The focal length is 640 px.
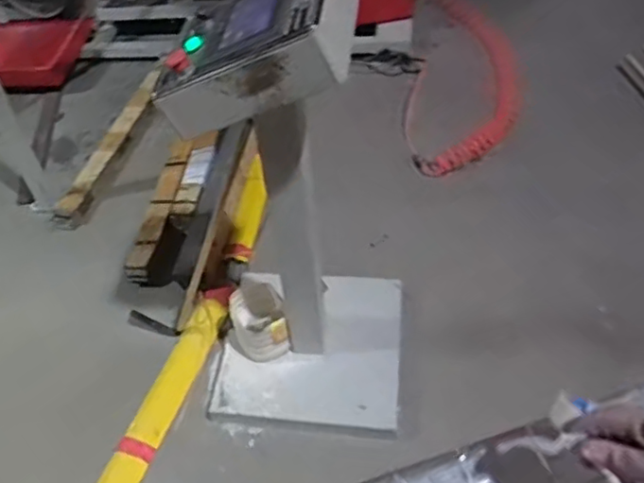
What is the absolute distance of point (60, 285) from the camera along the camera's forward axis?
1.656 metres

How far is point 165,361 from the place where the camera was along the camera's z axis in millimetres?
1659

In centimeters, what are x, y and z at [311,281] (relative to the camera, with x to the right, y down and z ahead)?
(-2.9, 9.0, 142.8)

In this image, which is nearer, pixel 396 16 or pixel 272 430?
pixel 272 430

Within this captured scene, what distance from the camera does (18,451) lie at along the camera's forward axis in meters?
1.551

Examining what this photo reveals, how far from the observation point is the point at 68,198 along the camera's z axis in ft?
6.555

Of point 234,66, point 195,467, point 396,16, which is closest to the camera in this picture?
point 234,66

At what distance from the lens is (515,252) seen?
1.832m

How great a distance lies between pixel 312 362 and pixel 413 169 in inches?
33.11

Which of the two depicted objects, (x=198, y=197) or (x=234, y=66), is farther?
(x=198, y=197)

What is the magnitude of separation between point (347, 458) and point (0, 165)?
5.646 feet

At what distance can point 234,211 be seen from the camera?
1961 mm

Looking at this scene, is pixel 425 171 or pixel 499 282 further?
pixel 425 171

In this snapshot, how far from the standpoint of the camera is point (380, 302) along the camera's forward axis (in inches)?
66.27

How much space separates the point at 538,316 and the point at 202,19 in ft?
4.137

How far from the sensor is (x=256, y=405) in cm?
150.7

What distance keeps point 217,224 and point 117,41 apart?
4.184 ft

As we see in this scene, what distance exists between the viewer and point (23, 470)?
5.058 feet

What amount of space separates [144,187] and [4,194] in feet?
1.927

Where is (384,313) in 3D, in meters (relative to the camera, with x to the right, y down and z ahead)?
(0.154, 0.188, 1.676)

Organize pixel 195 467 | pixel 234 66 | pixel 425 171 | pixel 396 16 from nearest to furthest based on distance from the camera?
1. pixel 234 66
2. pixel 195 467
3. pixel 425 171
4. pixel 396 16

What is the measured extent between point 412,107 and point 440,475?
5.259 feet

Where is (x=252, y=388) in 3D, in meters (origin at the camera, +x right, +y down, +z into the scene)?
(-0.177, 0.366, 1.554)
